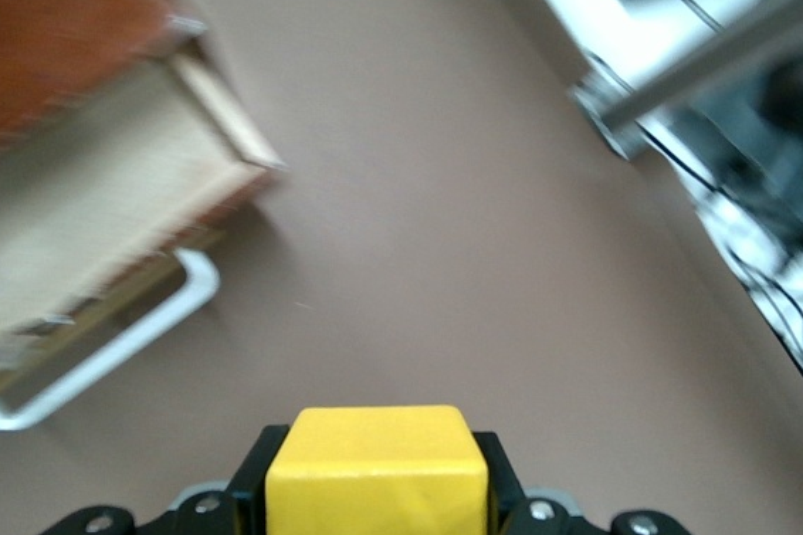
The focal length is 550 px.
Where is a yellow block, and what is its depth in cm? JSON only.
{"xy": [379, 490], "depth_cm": 12.0}
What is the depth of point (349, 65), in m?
0.563
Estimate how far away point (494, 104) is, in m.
0.590
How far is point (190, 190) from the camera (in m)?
0.402
